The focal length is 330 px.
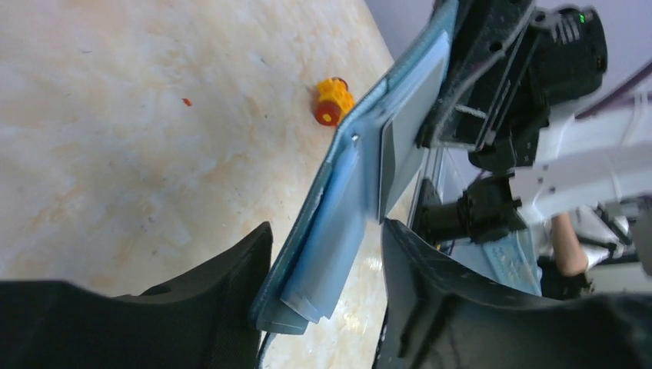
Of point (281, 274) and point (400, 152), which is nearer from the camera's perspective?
point (281, 274)

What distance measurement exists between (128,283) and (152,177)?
6.4cm

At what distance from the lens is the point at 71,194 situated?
17.0 cm

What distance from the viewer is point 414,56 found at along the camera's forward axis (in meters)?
0.137

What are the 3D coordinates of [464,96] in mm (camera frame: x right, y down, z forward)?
(84, -56, 209)

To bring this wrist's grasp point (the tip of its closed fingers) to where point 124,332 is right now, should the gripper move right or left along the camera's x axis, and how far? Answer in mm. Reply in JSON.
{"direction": "left", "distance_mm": 23}

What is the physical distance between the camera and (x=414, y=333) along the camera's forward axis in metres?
0.071

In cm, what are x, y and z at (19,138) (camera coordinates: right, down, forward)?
(-15.1, -2.2, 15.9)

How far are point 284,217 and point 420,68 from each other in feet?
0.626

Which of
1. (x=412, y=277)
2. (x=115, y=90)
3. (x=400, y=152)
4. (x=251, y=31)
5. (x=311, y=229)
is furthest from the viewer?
(x=251, y=31)

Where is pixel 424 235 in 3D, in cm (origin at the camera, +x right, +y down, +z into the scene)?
(14.6, 8.1, 52.6)

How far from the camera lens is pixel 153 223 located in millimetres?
201

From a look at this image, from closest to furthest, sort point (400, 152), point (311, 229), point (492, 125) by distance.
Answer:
point (311, 229) → point (400, 152) → point (492, 125)

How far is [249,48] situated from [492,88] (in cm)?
21.8

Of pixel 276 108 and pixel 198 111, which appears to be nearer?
pixel 198 111

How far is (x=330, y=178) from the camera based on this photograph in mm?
114

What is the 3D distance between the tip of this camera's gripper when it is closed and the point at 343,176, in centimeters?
3.9

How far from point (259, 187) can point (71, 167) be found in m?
0.132

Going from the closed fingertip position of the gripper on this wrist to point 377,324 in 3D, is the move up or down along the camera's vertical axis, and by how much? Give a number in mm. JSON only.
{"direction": "down", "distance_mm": 139}

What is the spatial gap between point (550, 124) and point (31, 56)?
1.272ft

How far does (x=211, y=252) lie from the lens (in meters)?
0.228

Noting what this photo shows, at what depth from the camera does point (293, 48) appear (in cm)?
37.3

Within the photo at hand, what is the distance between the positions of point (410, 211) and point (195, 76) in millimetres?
381

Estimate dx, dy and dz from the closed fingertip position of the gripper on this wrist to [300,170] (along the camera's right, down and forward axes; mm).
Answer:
(-31, -33, 181)

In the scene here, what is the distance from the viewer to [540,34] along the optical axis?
214 millimetres

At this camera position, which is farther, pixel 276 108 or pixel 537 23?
pixel 276 108

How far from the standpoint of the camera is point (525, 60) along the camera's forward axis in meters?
0.222
